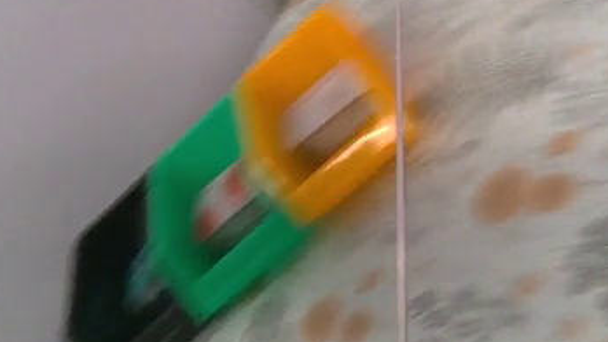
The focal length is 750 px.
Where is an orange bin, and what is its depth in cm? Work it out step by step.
Location: (294, 178)
Endpoints: (255, 170), (385, 58)
Size in the image = √((385 - 255)² + (170 - 58)²) = 172 px
Actual size ≈ 13.8 cm
Distance from the camera = focal length · actual size / size in the image = 750 · 13.8 / 172 = 60.2 cm
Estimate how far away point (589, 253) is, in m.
0.45
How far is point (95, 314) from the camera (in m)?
0.70
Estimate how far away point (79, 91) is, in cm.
82.5
